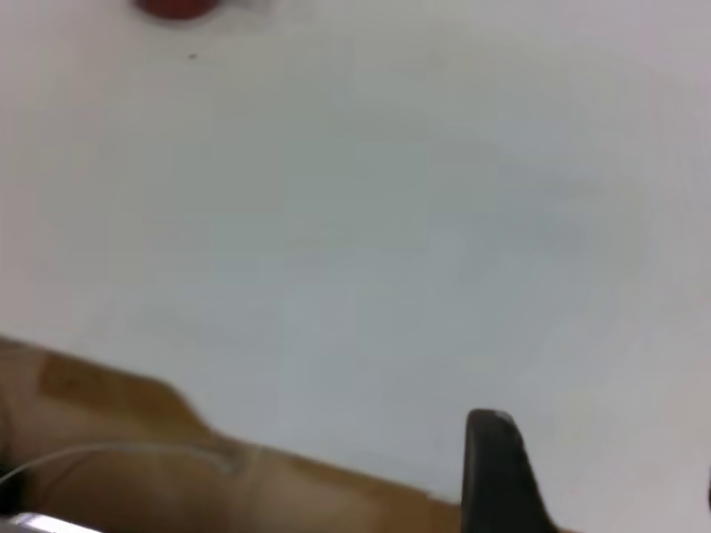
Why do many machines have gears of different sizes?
Meshing gears of different sizes lets a machine trade turning speed for turning force, or the other way round.

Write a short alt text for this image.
Blurry close view looking down at a mostly clear work area from a gripper camera.

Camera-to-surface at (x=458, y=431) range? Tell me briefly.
I'd say 438 millimeters.

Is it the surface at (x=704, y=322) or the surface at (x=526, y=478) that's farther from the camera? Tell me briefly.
I think the surface at (x=704, y=322).

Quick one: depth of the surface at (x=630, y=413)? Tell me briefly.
The camera is 443 millimeters from the surface at (x=630, y=413).

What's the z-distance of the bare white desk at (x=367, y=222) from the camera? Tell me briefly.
475 millimeters or so.

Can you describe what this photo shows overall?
A pale, mostly empty flat surface fills most of the view, with part of a dark red object at the top left edge. Below it is a blurry brown area with a thin pale cord-like line across it. A black finger-like part, probably the gripper's, reaches in from the bottom edge.

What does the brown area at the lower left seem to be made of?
Possibly cardboard or wood

